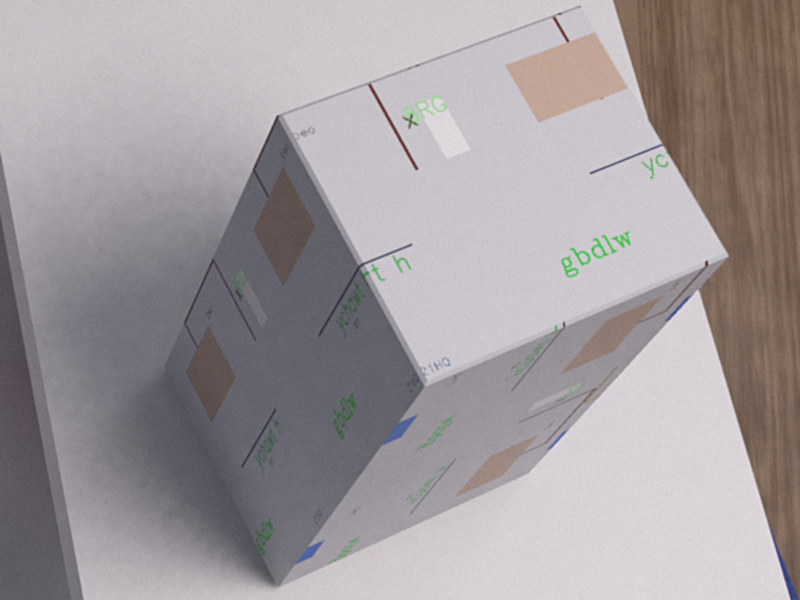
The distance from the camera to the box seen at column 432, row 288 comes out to 457 mm.
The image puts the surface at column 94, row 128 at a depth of 607 mm.
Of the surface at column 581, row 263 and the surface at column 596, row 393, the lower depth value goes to the surface at column 581, row 263.
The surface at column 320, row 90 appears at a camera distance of 629 mm.
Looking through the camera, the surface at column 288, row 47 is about 632 mm away.
